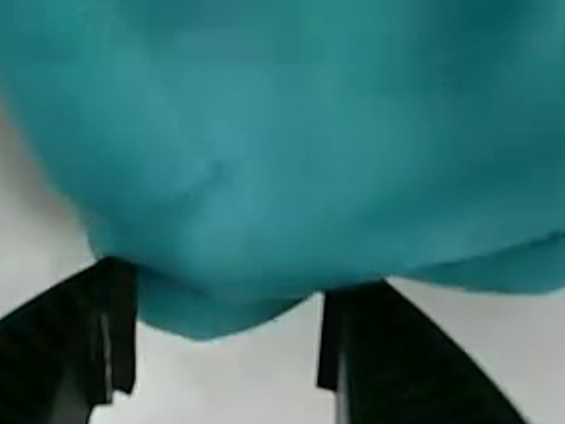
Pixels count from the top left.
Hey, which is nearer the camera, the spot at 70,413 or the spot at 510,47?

the spot at 70,413

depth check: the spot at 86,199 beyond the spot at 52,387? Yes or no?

yes

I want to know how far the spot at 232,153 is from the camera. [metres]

0.132 meters

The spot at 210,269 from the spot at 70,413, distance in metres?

0.036 meters

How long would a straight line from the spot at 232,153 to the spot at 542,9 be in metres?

0.046 meters

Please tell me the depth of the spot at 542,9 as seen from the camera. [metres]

0.128 meters

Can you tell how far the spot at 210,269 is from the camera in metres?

0.136 meters

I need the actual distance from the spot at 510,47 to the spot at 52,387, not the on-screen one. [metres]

0.077 meters

